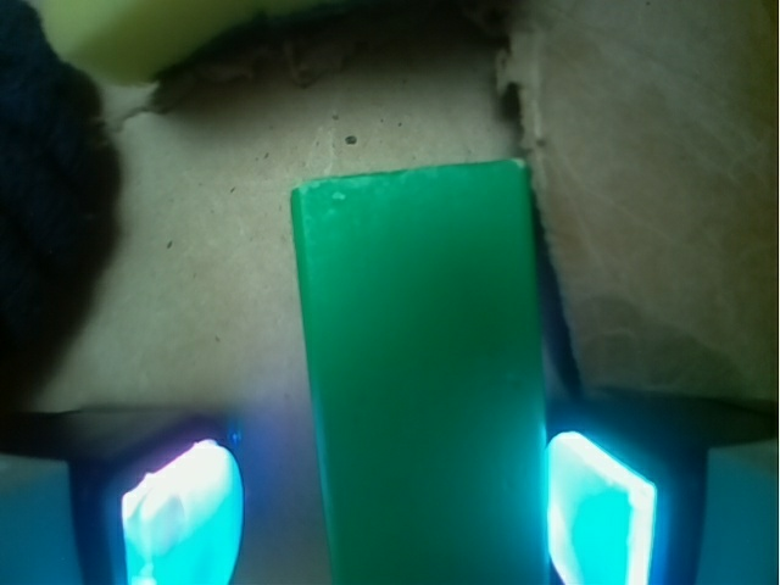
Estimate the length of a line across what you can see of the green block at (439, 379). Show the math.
Real size ≈ 3.3 cm
Opposite edges: (311, 392), (542, 370)
Apparent size = √((542 − 311)² + (392 − 370)²) = 232 px
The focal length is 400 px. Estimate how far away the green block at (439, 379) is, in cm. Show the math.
Depth = focal length × real size ÷ apparent size = 400 × 3.3 ÷ 232 = 5.7 cm
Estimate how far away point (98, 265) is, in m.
0.063
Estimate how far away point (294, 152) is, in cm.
6.2
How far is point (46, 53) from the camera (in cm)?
5.4
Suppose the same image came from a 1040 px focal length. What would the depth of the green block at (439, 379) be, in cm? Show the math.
Depth = focal length × real size ÷ apparent size = 1040 × 3.3 ÷ 232 = 14.8 cm
